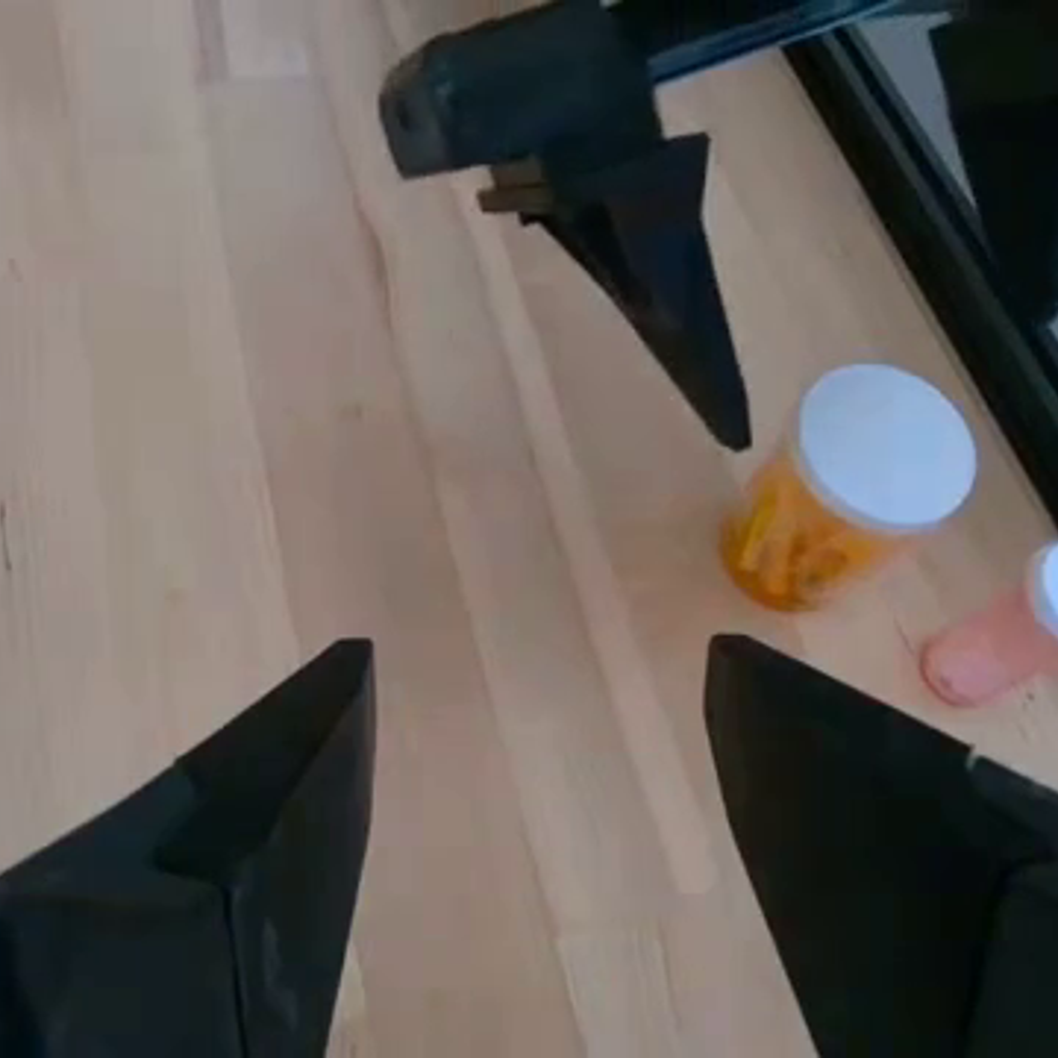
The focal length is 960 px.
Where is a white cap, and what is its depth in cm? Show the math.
Location: (886, 439)
Edges: (797, 449), (974, 449)
Apparent size = 974 - 797 = 177 px
Actual size ~ 4.4 cm
Distance from the camera = focal length * actual size / apparent size = 960 * 4.4 / 177 = 23.9 cm
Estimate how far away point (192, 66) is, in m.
0.361
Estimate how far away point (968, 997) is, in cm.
6.3
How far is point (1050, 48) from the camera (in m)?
0.200
